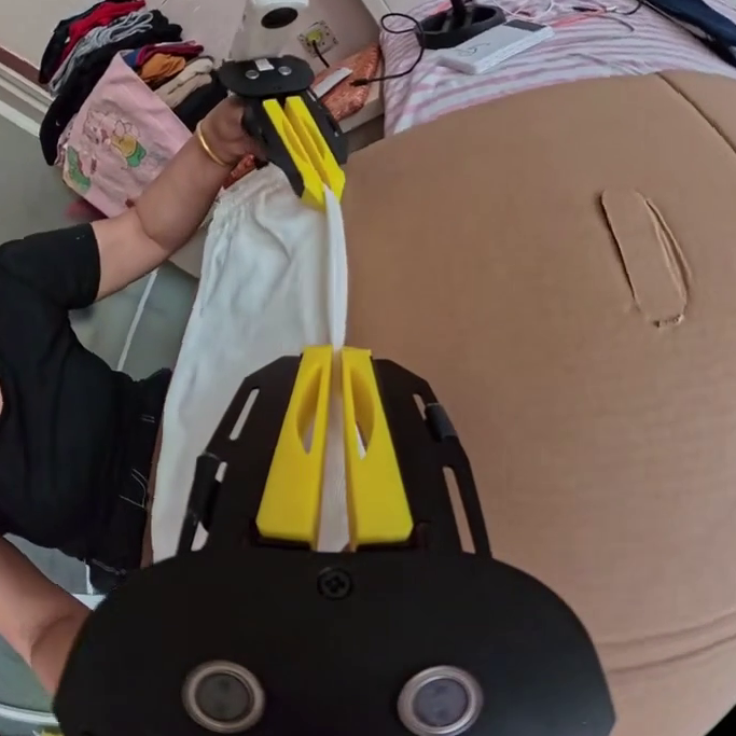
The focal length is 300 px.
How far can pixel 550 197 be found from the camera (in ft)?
0.839

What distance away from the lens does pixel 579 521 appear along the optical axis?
0.175 m

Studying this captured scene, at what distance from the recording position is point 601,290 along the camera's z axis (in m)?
0.212

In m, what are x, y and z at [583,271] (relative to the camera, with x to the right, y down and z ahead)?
(0.190, -0.081, 0.224)

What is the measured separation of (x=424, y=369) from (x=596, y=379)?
145mm

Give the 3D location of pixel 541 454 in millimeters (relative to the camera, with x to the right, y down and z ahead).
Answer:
(130, 64, 205)

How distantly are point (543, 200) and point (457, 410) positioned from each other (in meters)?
0.230

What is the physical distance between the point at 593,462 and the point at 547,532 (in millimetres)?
59

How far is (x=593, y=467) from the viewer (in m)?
0.182

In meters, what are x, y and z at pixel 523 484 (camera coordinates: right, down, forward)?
(0.116, 0.086, 0.204)

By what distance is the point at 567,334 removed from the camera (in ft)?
0.720

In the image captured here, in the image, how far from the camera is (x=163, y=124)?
26.30 inches

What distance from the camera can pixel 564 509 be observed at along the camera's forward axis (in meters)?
0.183

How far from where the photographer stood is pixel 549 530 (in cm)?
18.3

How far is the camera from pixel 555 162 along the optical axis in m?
0.261

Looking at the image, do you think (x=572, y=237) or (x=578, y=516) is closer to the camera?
(x=578, y=516)

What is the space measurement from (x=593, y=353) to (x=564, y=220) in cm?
13.6

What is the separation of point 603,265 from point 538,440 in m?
0.161

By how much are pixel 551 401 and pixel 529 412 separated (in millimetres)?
19
